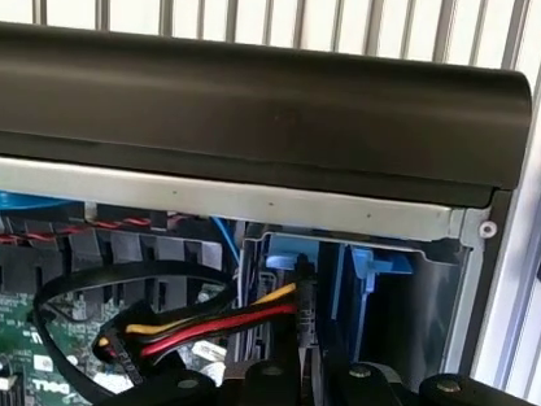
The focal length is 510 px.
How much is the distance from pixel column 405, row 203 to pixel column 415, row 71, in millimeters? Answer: About 36mm
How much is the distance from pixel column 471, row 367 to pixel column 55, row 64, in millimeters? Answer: About 154mm
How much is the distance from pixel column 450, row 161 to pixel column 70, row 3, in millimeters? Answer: About 259mm
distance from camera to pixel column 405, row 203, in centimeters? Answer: About 14.5cm
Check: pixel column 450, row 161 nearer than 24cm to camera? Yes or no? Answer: Yes
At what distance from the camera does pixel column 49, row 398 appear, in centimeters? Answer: About 35.8cm
